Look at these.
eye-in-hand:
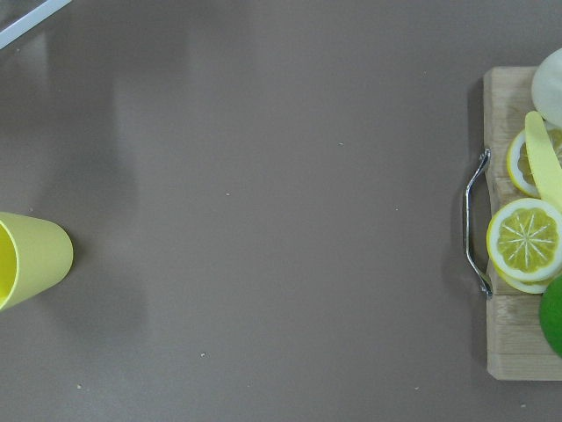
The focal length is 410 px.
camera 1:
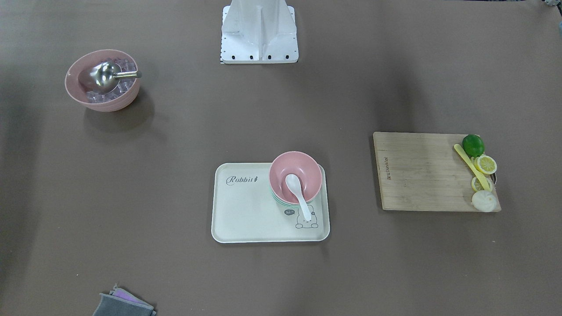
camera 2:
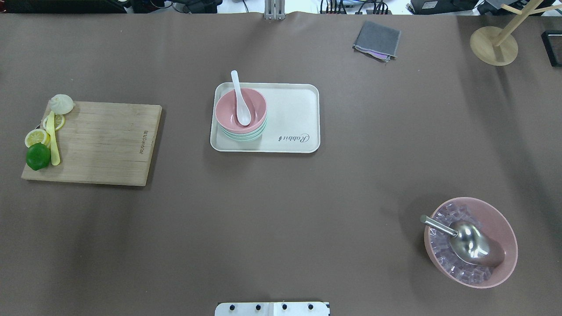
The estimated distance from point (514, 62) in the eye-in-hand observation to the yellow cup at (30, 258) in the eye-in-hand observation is 38.6 centimeters.
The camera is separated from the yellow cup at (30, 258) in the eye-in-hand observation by 27.0 centimeters.
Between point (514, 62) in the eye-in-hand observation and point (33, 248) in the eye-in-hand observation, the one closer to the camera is point (33, 248) in the eye-in-hand observation.
